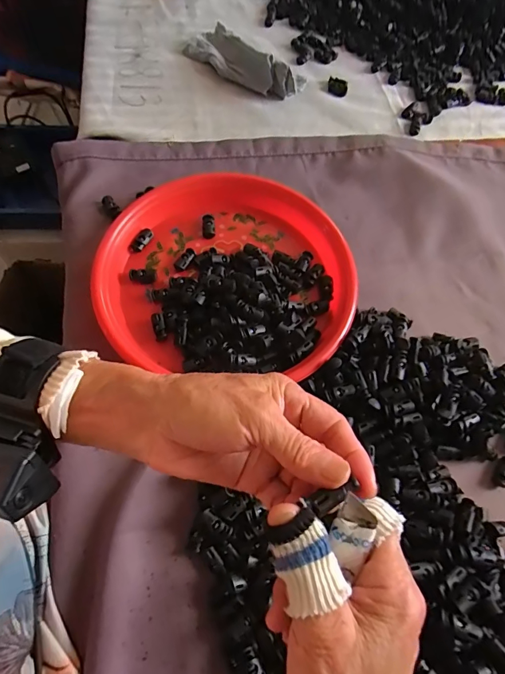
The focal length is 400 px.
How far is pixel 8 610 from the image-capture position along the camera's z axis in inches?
10.48

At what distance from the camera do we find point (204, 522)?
1.018ft

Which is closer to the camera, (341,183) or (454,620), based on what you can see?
(454,620)

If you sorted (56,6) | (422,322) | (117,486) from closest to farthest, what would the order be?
(117,486) → (422,322) → (56,6)

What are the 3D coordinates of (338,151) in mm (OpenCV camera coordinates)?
(111, -238, 513)

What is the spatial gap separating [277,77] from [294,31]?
0.163m

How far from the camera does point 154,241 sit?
17.34 inches

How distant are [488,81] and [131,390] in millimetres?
699

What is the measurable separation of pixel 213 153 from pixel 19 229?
534mm

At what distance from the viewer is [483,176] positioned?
0.518 m

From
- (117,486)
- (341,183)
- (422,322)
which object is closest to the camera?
(117,486)

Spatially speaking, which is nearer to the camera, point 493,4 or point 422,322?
point 422,322

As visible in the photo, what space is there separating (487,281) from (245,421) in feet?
1.250

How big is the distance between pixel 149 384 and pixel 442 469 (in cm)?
26.4

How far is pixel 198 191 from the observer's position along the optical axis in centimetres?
44.7

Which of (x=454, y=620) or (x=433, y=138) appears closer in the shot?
(x=454, y=620)

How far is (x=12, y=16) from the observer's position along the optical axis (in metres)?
0.827

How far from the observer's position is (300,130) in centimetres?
52.8

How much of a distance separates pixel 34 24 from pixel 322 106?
723 mm

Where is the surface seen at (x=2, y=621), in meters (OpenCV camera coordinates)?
(-0.164, 0.186, 0.261)

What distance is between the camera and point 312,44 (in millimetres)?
609

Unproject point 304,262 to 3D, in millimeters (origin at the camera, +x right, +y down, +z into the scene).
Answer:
(56, -80, 430)

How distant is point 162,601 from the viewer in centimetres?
30.5
